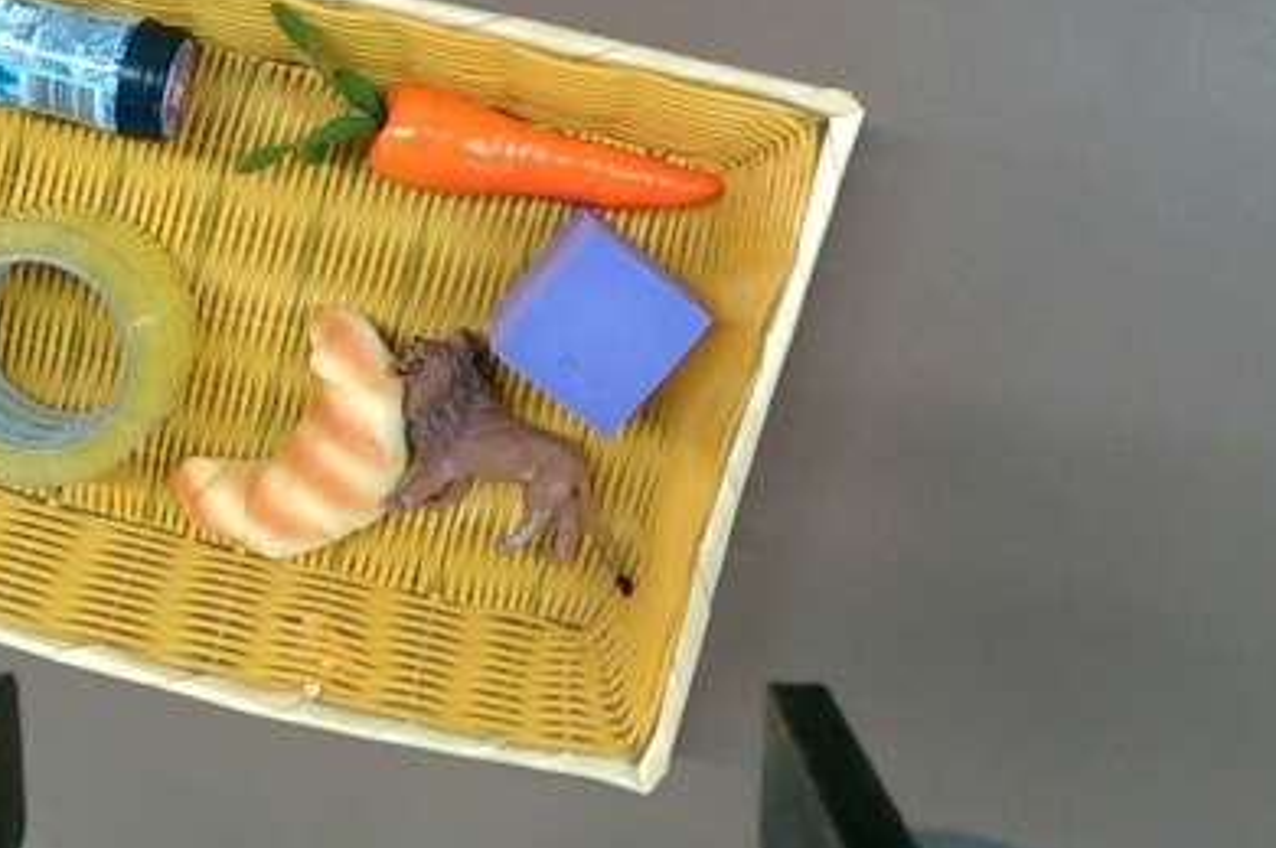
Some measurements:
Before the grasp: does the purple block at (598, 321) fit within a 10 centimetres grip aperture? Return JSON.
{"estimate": true}
